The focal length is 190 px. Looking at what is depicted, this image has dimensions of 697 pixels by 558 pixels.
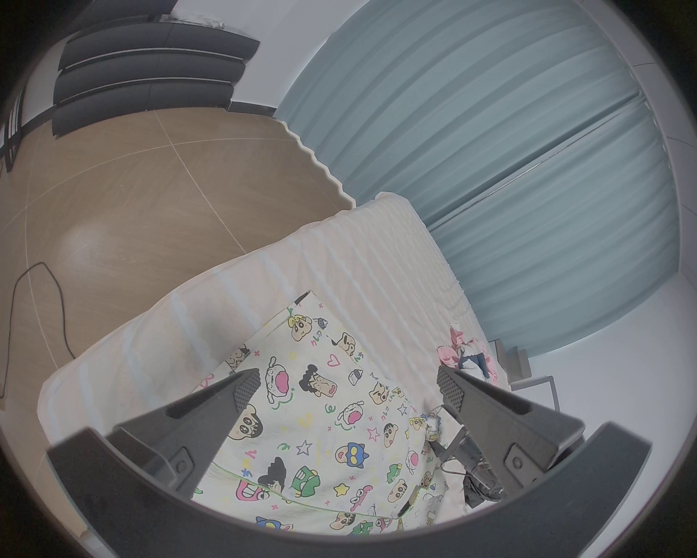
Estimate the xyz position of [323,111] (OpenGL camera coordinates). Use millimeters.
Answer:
(-199, 1337, -1190)

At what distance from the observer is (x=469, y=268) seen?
51.59 inches

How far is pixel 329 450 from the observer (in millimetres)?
210

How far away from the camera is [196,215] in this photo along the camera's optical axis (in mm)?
609

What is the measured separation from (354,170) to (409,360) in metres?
1.420

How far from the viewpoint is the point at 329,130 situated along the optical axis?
49.98 inches

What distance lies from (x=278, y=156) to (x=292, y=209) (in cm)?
52.4

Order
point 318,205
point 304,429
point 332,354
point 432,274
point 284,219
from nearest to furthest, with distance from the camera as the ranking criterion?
point 304,429 → point 332,354 → point 432,274 → point 284,219 → point 318,205

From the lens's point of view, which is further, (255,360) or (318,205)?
(318,205)

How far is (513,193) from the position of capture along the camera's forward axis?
35.93 inches

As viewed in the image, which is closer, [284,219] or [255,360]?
[255,360]

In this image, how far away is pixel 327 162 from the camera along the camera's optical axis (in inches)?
56.41

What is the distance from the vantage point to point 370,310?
416mm

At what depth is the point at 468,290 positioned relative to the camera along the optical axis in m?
1.404

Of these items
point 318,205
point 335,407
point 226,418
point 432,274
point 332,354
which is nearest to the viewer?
point 226,418

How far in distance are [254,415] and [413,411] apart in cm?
34.5

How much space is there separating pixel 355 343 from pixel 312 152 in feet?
5.497

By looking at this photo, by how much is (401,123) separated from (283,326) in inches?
57.01

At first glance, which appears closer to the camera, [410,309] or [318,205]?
[410,309]

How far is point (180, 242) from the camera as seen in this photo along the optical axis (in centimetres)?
53.6

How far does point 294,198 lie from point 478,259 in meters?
1.364

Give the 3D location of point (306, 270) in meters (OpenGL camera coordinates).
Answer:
(-0.078, 0.017, -0.344)

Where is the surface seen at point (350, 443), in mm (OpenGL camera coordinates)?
(4, -256, -235)
